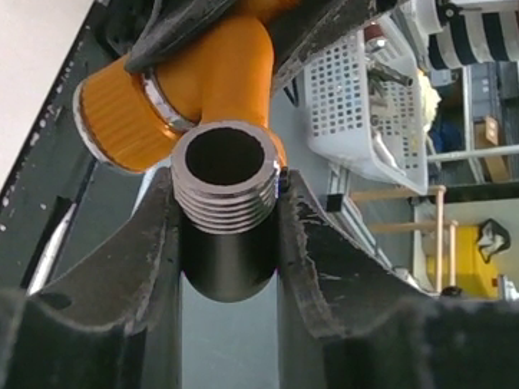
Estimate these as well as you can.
**Question:** Quick check: width of the grey fitting near 222,158? Reply in plain English.
**Answer:** It measures about 2.0 cm.

**Question:** For this image, determine the depth of the grey fitting near 222,158. Reply in plain English.
**Answer:** The depth is 12.3 cm.

